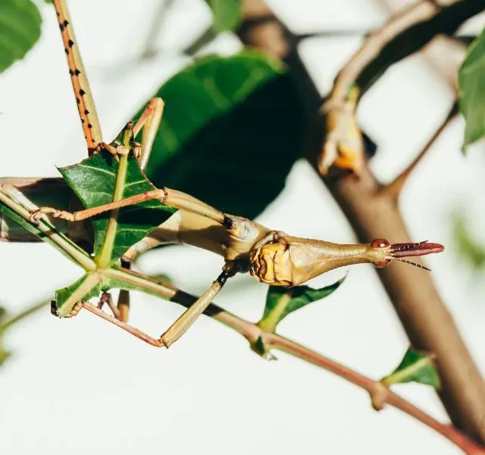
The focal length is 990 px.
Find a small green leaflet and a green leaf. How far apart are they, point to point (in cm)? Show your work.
Small green leaflet: pixel (101, 192), depth ≈ 14.7 cm
Green leaf: pixel (229, 131), depth ≈ 18.8 cm
Offset in the image plane ≈ 2.3 cm
Depth offset = 18.8 - 14.7 = 4.1 cm
Distance = √(offset in the image plane² + depth offset²) = √(2.3² + 4.1²) = 4.7 cm
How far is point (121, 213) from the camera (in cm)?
15.0
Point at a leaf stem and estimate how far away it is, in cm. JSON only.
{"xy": [114, 213], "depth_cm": 14.9}
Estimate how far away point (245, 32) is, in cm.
22.1
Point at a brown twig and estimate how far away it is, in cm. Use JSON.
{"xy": [407, 172], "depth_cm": 19.2}
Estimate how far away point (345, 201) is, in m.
0.208
